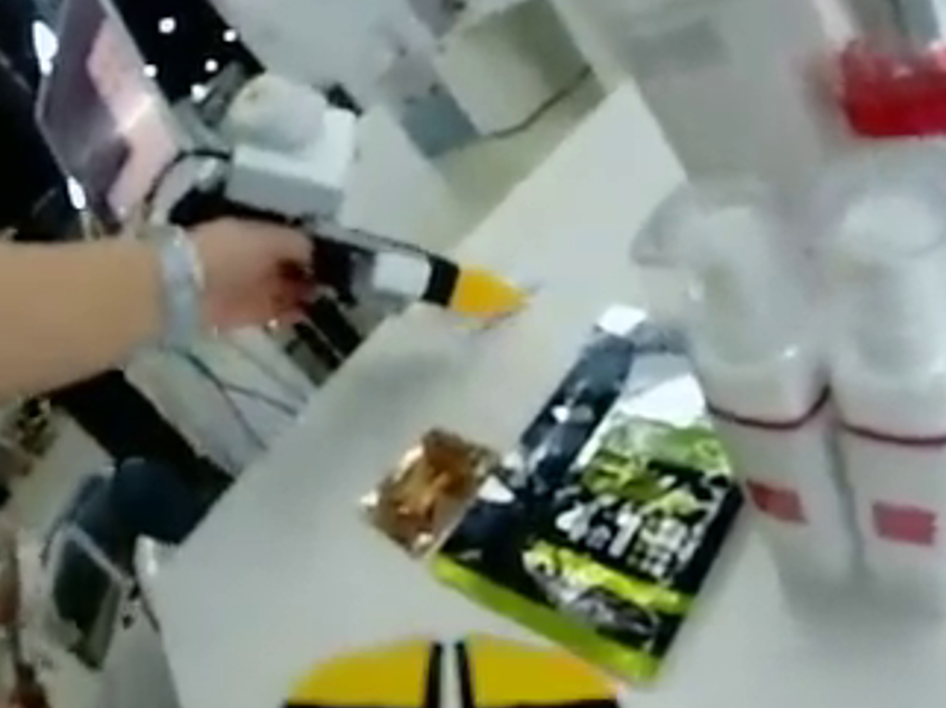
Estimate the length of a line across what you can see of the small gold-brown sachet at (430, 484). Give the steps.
Physical size ≈ 6.3 cm
Endpoints: (389, 535), (468, 440)
Size in the image = √((468 − 389)² + (535 − 440)²) = 124 px
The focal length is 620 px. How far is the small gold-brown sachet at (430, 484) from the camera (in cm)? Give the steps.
Distance from the camera = focal length × physical size ÷ size in the image = 620 × 6.3 ÷ 124 = 31.5 cm
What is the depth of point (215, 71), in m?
4.01
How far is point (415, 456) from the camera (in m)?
0.33
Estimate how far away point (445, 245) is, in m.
2.23
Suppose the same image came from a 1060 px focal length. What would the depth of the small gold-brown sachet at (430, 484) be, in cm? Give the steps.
Distance from the camera = focal length × physical size ÷ size in the image = 1060 × 6.3 ÷ 124 = 53.9 cm
